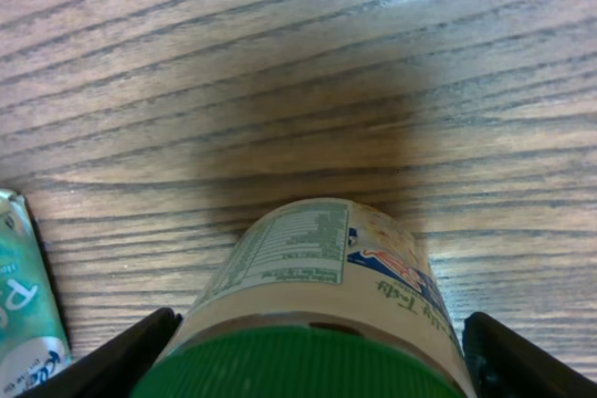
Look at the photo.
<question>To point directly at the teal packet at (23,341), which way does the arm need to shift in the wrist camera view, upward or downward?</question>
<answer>down</answer>
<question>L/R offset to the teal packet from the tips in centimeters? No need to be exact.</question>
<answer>left 10</answer>
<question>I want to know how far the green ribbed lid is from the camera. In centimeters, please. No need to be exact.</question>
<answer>5</answer>
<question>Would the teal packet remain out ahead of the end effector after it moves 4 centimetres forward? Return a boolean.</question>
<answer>false</answer>
